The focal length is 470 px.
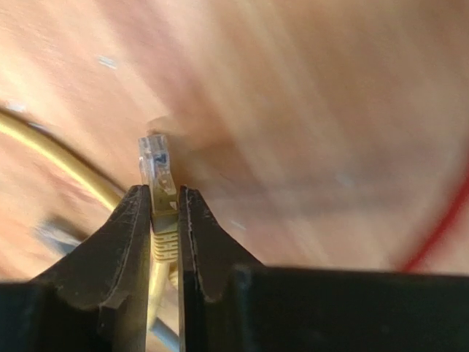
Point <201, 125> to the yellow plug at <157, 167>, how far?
0.7 in.

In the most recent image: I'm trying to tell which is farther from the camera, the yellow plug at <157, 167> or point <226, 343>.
The yellow plug at <157, 167>.

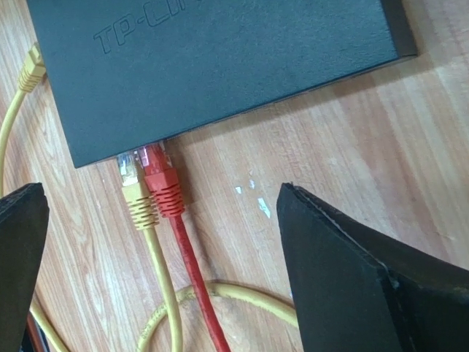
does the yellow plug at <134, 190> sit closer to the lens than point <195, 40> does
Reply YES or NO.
NO.

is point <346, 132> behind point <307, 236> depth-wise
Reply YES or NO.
YES.

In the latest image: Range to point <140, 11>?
7.3 in.

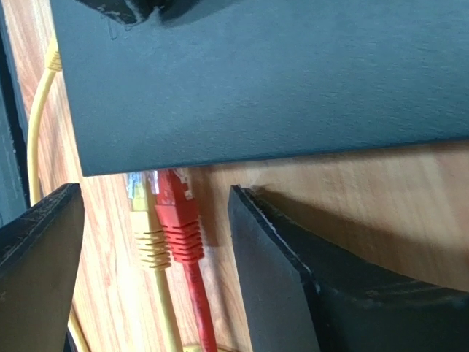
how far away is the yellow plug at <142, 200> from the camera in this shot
6.5 in.

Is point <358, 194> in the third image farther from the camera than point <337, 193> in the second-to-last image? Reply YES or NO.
NO.

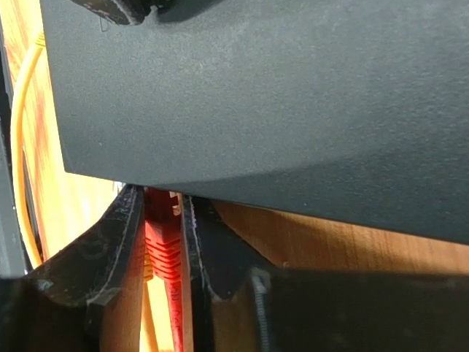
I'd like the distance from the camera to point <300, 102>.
3.3 in.

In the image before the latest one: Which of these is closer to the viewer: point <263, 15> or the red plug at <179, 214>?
Point <263, 15>.

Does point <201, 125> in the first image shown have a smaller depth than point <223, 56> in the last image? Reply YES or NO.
NO.

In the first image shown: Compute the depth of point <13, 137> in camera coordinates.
6.1 in.

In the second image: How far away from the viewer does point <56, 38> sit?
8.5 in.

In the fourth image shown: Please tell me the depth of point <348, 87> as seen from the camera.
3.0 in.

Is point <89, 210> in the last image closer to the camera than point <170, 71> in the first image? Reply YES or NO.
NO.

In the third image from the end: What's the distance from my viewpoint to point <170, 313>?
9.1 in.

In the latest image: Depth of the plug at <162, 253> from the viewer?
5.9 in.

